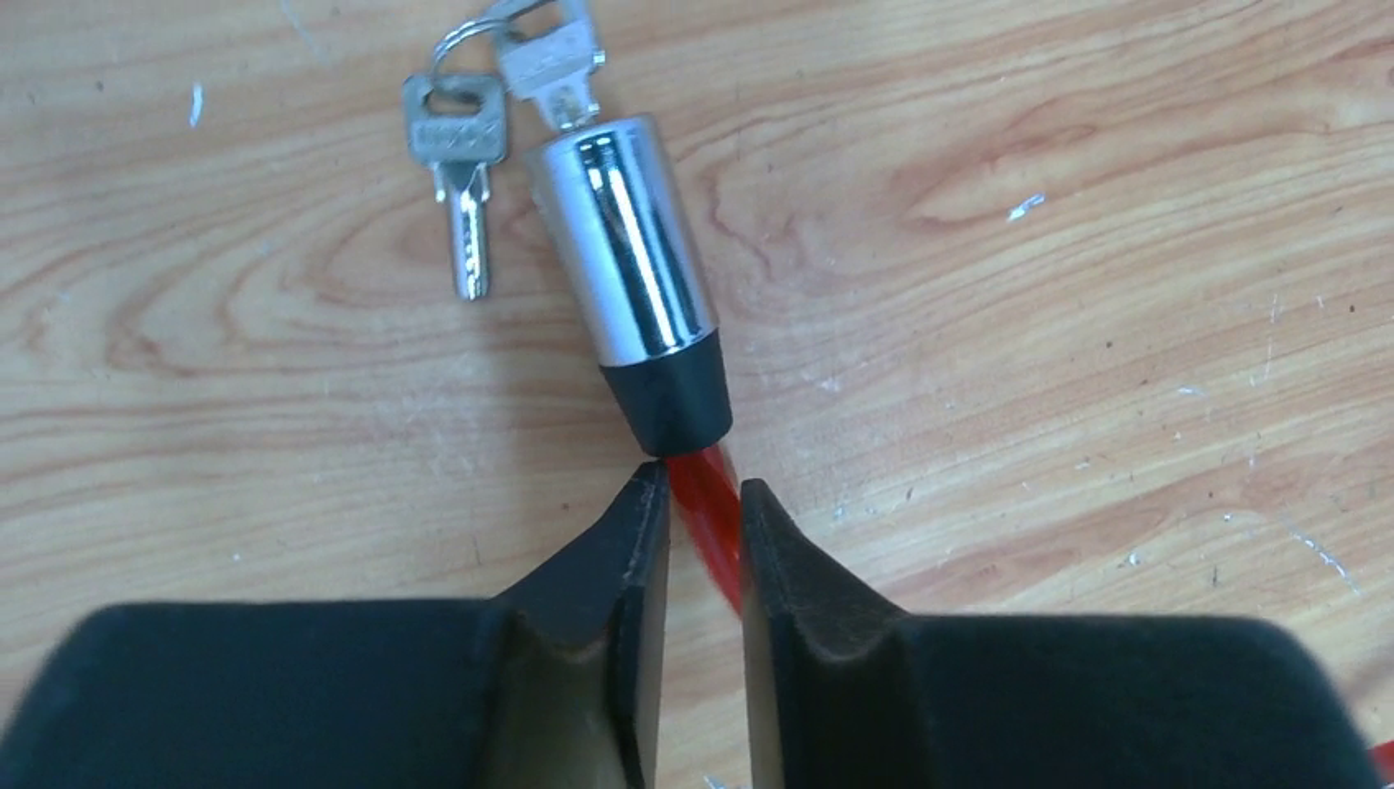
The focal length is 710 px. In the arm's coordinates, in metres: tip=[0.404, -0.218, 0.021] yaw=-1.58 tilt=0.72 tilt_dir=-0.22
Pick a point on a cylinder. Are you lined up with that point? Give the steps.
Cylinder: pixel (607, 201)
Spot straight below the gripper: (706, 489)
Gap right in the image ≈ -0.021 m
Gap up in the image ≈ 0.057 m
Image right, in the arm's axes = (cos(yaw), sin(yaw)) = (cos(-1.58), sin(-1.58)) = (-0.009, -1.000)
Image up, in the arm's axes = (-sin(yaw), cos(yaw)) = (1.000, -0.009)
Move = gap right × image right + gap up × image up = -0.021 × (-0.009, -1.000) + 0.057 × (1.000, -0.009) = (0.057, 0.020) m
Target = tip + move = (0.404, -0.218) + (0.057, 0.020) = (0.461, -0.198) m
Length of the move = √(0.057² + 0.020²) = 0.060 m
Lined up (within 0.02 m)? 0.060 ≥ 0.02, so no
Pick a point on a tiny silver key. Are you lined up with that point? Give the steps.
Tiny silver key: pixel (457, 143)
Spot straight below the gripper: (706, 489)
Gap right in the image ≈ -0.048 m
Gap up in the image ≈ 0.069 m
Image right, in the arm's axes = (cos(yaw), sin(yaw)) = (cos(-1.58), sin(-1.58)) = (-0.009, -1.000)
Image up, in the arm's axes = (-sin(yaw), cos(yaw)) = (1.000, -0.009)
Move = gap right × image right + gap up × image up = -0.048 × (-0.009, -1.000) + 0.069 × (1.000, -0.009) = (0.069, 0.047) m
Target = tip + move = (0.404, -0.218) + (0.069, 0.047) = (0.473, -0.171) m
Length of the move = √(0.069² + 0.047²) = 0.083 m
Lined up (within 0.02 m)? 0.083 ≥ 0.02, so no
